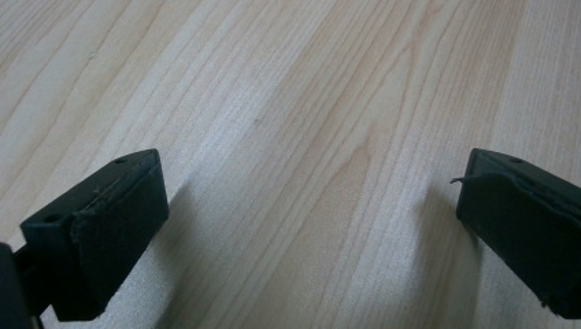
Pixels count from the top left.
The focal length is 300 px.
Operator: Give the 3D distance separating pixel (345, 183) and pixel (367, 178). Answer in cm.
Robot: approximately 0.8 cm
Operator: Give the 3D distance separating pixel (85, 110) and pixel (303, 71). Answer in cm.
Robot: approximately 8.3 cm
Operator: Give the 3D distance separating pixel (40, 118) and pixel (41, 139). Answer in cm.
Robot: approximately 0.9 cm
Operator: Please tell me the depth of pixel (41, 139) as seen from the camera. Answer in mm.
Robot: approximately 105 mm
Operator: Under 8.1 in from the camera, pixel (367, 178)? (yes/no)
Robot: yes
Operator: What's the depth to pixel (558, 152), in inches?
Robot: approximately 4.1 in
